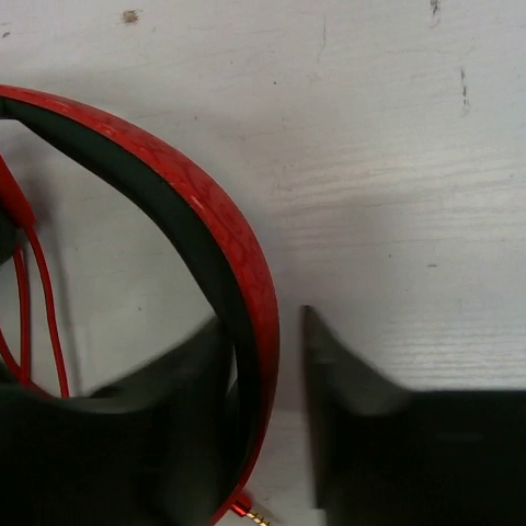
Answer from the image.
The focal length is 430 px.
Question: pointing line of jaws within 0.03 m of the headphones at x=196, y=216
Write 1 for yes and 0 for no.
Answer: 0

Question: How deep is the headphones at x=196, y=216 relative to the fingertips, in the gripper's pointing direction?
Answer: 0.006 m along the approach axis.

